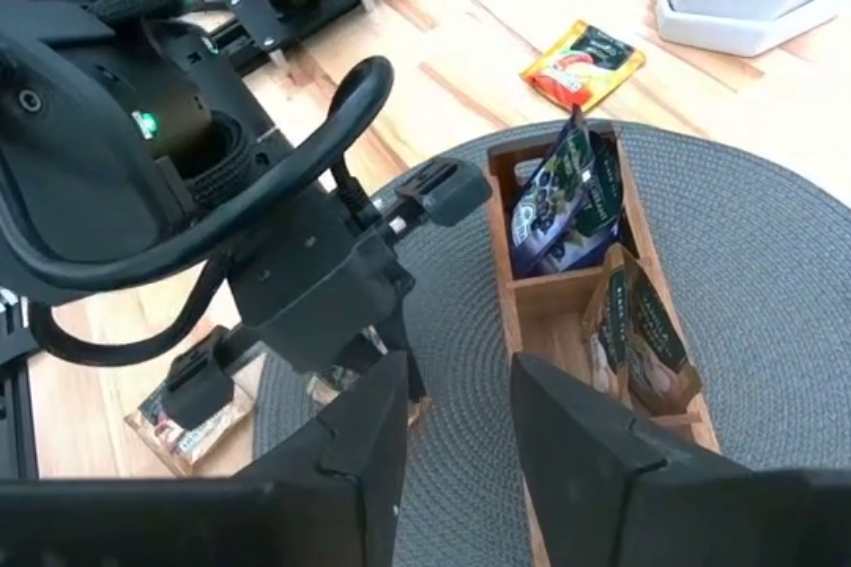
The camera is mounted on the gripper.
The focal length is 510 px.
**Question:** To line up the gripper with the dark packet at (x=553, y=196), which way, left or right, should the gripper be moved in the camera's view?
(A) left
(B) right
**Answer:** B

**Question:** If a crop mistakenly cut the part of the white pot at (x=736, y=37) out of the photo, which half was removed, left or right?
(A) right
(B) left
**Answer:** A

